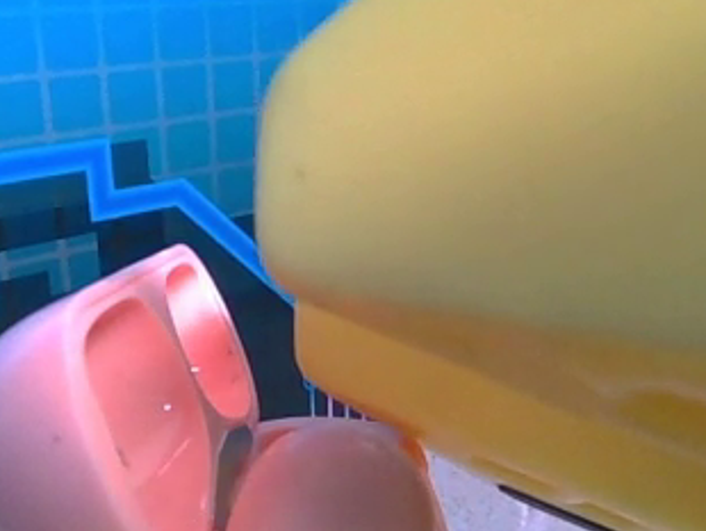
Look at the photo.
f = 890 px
From this vantage point, how far off is pixel (586, 146) in mm? Answer in JSON.
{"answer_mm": 39}

Relative to the camera, is pixel (568, 279) nearer than pixel (411, 513)? Answer in JSON.
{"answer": true}

Can you tell me which is farther away, pixel (62, 409) or pixel (627, 500)? Answer in JSON.
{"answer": "pixel (627, 500)"}

